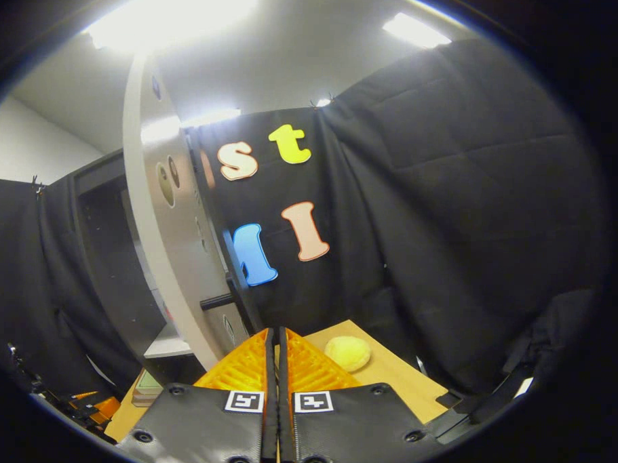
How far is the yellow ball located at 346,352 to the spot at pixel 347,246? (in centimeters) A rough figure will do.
59 centimeters
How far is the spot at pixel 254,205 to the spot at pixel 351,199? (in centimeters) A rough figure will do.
49 centimeters
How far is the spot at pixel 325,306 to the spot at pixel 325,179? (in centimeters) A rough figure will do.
74 centimeters
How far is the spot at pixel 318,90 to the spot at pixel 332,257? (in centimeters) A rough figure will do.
123 centimeters
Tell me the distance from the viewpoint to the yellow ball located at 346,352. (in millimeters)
625 millimeters
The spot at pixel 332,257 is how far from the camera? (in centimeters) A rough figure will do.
107 centimeters
